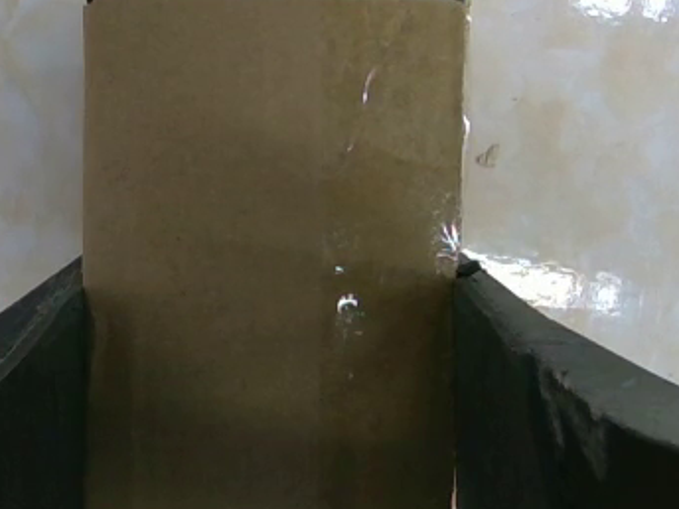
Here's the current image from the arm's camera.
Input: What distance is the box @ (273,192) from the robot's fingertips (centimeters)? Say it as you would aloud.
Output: Three centimetres.
